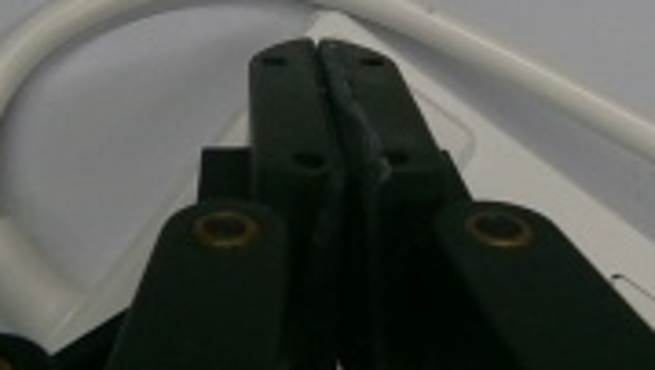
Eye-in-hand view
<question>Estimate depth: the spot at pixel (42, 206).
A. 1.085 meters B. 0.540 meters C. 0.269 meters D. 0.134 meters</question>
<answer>D</answer>
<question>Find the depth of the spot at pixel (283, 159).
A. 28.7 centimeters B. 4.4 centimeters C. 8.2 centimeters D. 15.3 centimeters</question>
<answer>C</answer>
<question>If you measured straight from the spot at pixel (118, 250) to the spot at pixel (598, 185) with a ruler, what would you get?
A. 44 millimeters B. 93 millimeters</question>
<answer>B</answer>
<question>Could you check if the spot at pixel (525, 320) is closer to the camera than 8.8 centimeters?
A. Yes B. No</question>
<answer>A</answer>
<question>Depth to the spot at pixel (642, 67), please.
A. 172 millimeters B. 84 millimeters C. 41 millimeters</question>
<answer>A</answer>
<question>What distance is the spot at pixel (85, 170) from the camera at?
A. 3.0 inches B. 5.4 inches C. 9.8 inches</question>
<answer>B</answer>
